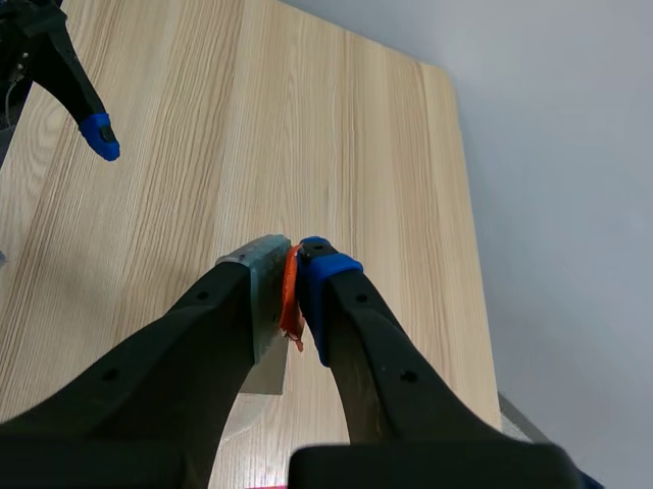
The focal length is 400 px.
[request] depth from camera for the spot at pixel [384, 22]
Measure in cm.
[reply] Its depth is about 73.5 cm.
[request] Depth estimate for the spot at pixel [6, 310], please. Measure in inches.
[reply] 13.5 in.
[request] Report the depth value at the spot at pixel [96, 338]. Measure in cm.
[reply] Maybe 36.3 cm.
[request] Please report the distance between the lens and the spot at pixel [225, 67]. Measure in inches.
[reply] Somewhere near 20.9 in.
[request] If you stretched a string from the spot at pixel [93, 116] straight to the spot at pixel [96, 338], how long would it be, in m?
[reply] Approximately 0.213 m.
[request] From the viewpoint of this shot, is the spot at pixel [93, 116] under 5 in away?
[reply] No
